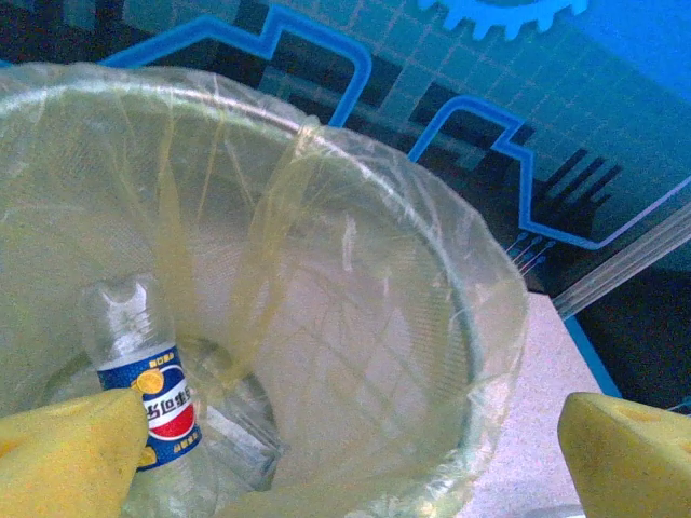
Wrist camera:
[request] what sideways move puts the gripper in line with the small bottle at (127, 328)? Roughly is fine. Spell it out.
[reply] left by sixteen centimetres
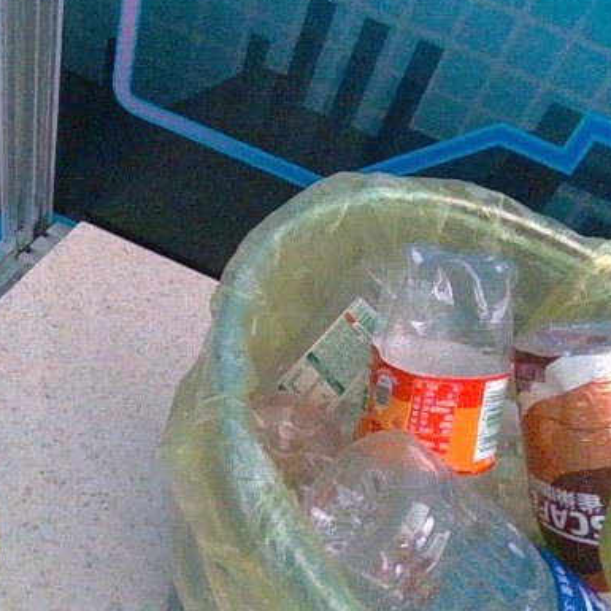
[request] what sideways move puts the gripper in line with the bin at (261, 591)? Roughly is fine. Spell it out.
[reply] left by one centimetre
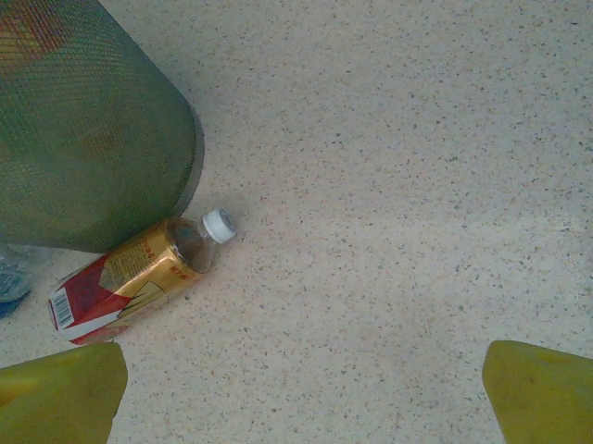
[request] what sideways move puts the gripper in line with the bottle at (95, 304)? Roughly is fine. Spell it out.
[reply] left by eighteen centimetres
